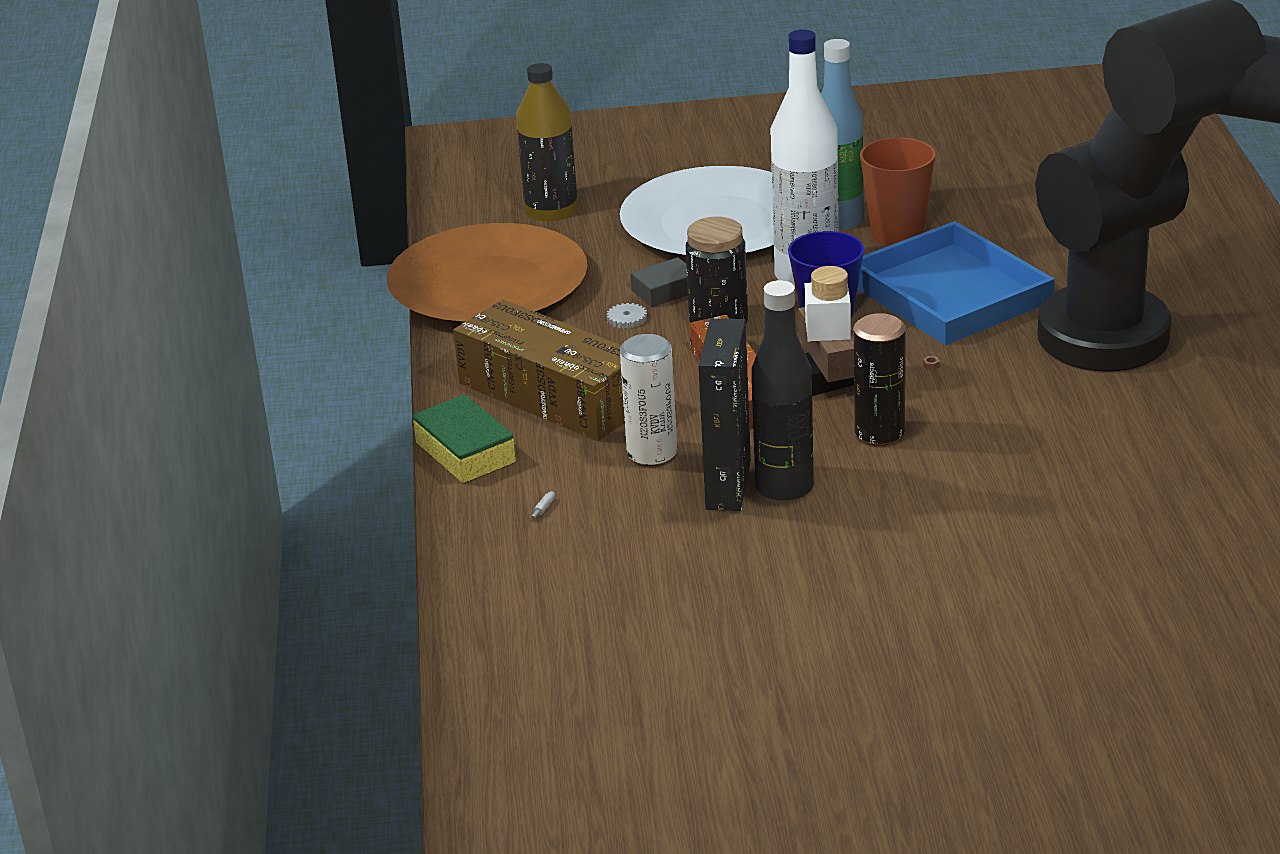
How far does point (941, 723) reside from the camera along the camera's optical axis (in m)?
2.152

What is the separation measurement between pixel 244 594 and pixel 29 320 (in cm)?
115.0

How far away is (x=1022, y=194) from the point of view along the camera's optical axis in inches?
117.49

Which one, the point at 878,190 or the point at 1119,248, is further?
the point at 878,190

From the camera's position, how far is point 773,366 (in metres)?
2.380

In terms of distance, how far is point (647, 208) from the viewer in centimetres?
298.4

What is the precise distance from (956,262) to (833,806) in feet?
3.135

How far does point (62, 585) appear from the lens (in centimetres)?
187.4

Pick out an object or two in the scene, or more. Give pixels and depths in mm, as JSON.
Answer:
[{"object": "box", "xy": [725, 414], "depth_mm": 2384}, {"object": "plate", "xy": [486, 270], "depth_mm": 2889}]

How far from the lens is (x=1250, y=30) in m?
2.387

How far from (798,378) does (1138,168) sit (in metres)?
0.431

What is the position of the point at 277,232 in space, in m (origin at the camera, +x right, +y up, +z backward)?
(-0.652, 0.350, -4.352)

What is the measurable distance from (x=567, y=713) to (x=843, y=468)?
18.38 inches

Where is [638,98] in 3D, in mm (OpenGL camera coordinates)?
(-3, 644, -4741)

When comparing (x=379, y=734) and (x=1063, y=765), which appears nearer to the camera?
(x=1063, y=765)

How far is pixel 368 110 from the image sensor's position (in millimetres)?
4063

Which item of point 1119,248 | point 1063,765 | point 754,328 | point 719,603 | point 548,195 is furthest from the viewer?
point 548,195

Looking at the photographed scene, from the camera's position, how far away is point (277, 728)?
3.178m
